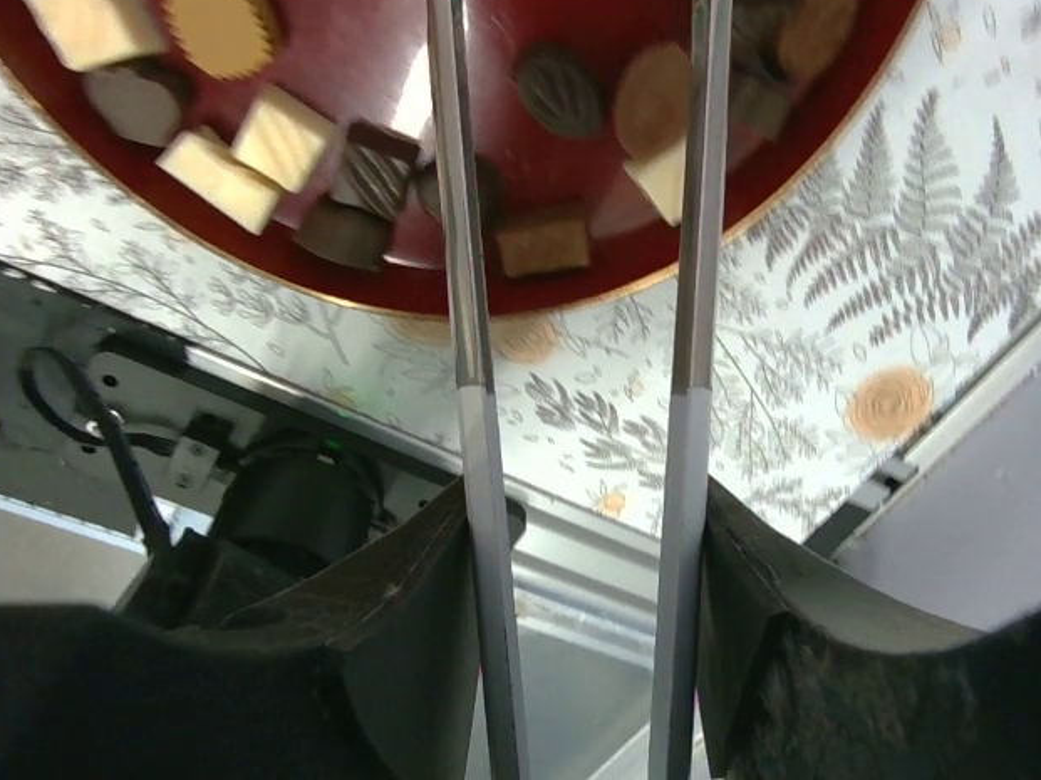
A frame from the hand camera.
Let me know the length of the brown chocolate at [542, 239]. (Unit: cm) 3.3
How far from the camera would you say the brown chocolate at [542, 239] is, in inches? 10.4
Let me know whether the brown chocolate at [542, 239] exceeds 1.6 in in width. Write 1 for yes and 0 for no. 0
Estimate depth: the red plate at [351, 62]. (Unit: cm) 24.1
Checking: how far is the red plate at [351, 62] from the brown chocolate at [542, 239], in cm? 8.6
